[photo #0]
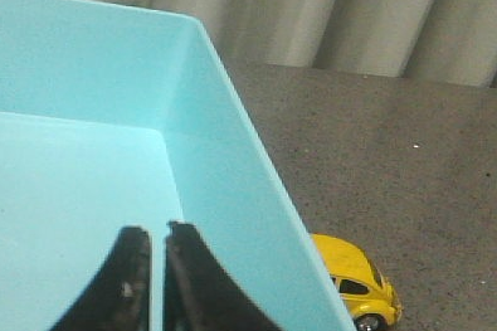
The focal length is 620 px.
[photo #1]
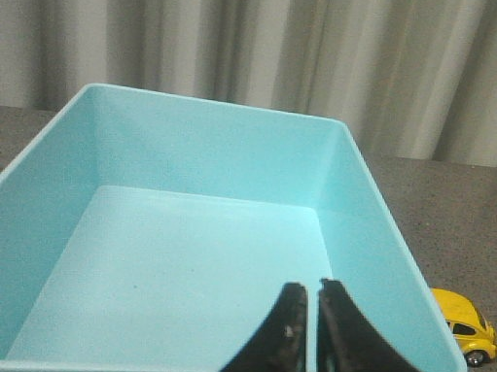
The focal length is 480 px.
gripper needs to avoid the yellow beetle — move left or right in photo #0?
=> left
